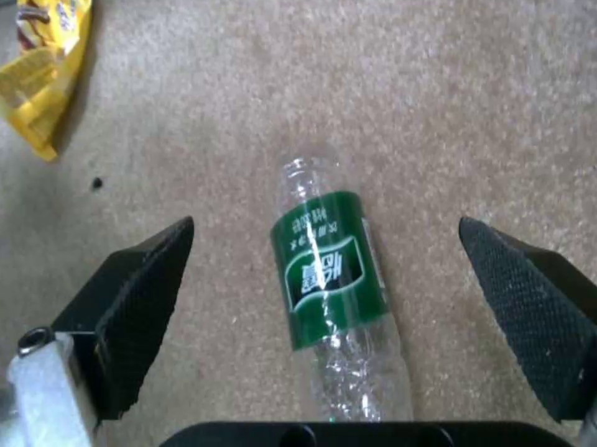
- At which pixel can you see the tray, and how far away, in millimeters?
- I can't see the tray here.
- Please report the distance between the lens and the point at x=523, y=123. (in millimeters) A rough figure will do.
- The depth is 214 mm.
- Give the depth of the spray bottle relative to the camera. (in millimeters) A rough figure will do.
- There isn't a spray bottle in this view.
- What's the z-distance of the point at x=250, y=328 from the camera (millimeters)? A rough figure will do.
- Approximately 227 mm.
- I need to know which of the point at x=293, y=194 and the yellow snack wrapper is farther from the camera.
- The yellow snack wrapper sits farther back.
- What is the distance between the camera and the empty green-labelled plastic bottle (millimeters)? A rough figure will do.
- About 165 mm.
